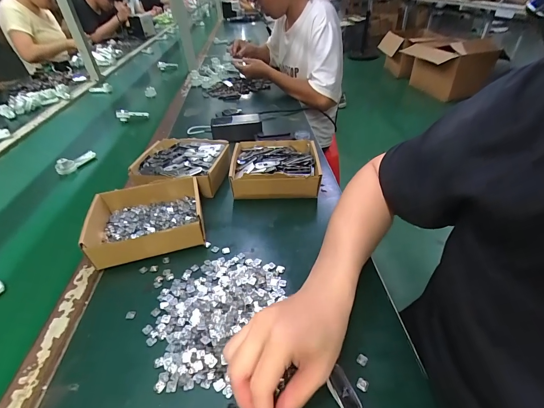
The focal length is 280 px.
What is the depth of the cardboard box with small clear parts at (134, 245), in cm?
46.7
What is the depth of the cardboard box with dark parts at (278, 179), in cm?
57.6
